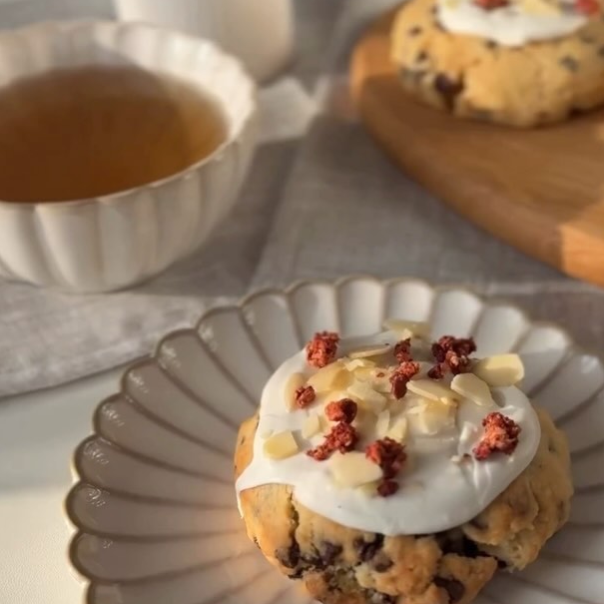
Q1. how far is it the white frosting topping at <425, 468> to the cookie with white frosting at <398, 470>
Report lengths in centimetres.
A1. 0.8 cm

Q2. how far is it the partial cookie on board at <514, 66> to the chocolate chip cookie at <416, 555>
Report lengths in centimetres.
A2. 27.4 cm

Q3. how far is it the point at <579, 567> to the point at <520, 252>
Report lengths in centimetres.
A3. 19.4 cm

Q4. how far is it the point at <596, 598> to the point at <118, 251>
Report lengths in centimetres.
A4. 21.4 cm

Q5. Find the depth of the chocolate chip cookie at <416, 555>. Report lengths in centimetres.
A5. 49.6 cm

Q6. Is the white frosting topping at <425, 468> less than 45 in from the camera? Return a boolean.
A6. true

